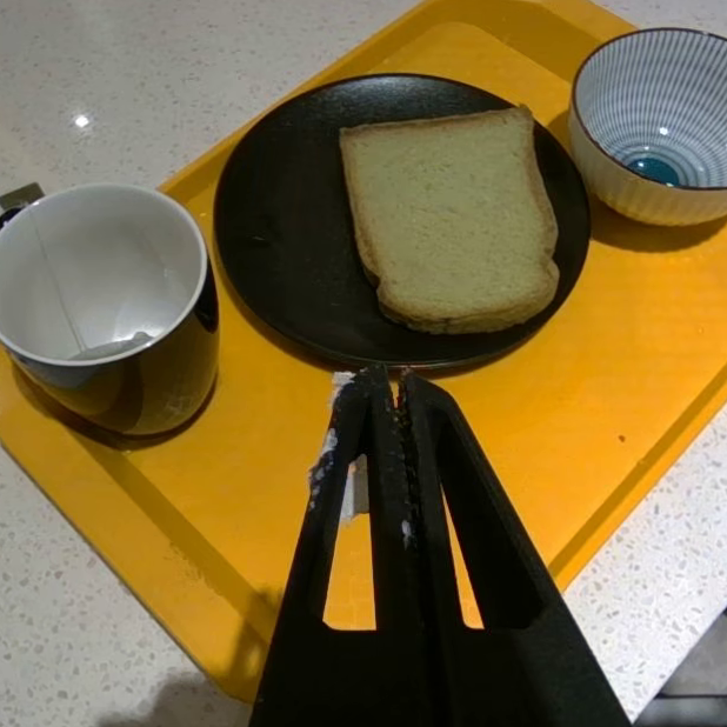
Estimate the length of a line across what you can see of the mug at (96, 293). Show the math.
Real span ≈ 10.9 cm
Edges: (79, 186), (120, 435)
Span in the image = sqrt((120 - 79)^2 + (435 - 186)^2) = 252 px
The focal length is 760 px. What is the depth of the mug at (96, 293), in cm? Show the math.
Depth = focal length * real span / span in the image = 760 * 10.9 / 252 = 32.9 cm
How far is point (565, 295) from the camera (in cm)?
38.0
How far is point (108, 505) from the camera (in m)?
0.332
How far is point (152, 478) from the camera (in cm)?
36.5
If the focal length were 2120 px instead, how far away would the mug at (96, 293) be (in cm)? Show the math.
Depth = focal length * real span / span in the image = 2120 * 10.9 / 252 = 91.7 cm
